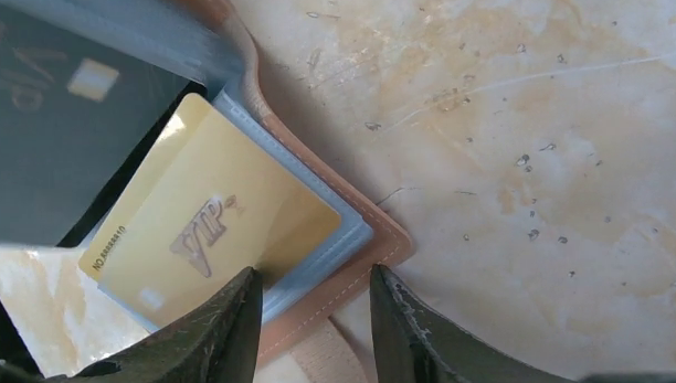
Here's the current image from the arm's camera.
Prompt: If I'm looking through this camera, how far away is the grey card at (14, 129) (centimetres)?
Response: 11.8 centimetres

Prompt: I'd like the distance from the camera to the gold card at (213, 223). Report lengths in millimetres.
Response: 149 millimetres

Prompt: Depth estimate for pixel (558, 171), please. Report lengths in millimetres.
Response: 129 millimetres

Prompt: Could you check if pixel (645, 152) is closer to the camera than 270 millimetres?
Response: Yes

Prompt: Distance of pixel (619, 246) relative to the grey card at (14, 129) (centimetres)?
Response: 16.0 centimetres

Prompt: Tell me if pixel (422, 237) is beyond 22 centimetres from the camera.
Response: No

